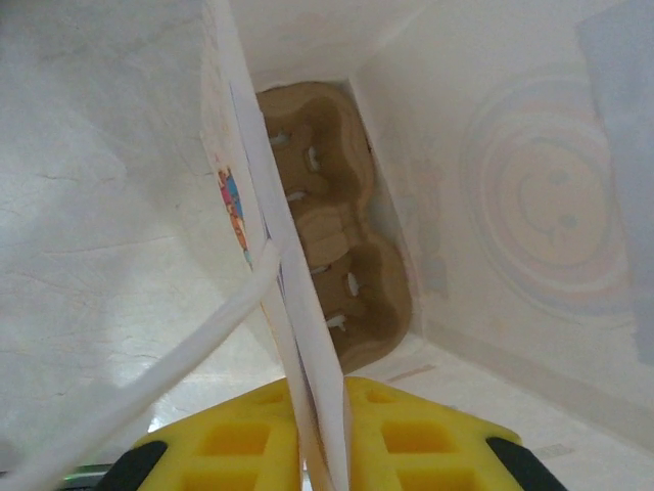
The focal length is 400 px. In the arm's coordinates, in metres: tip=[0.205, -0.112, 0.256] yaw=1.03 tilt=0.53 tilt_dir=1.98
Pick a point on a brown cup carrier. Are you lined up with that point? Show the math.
Brown cup carrier: pixel (317, 135)
Going straight down, the gripper lands at: (225, 284)
Offset right in the picture ≈ 0.070 m
Offset up in the picture ≈ 0.117 m
Picture right, in the arm's axes = (cos(yaw), sin(yaw)) = (cos(1.03), sin(1.03)) = (0.515, 0.857)
Picture up, in the arm's axes = (-sin(yaw), cos(yaw)) = (-0.857, 0.515)
Move = offset right · picture right + offset up · picture up = 0.070 · (0.515, 0.857) + 0.117 · (-0.857, 0.515) = (-0.064, 0.120) m
Goal = tip + move = (0.205, -0.112) + (-0.064, 0.120) = (0.141, 0.008) m
Distance to move = √((-0.064)² + 0.120²) = 0.136 m
Lined up (within 0.02 m)? 0.136 ≥ 0.02, so no
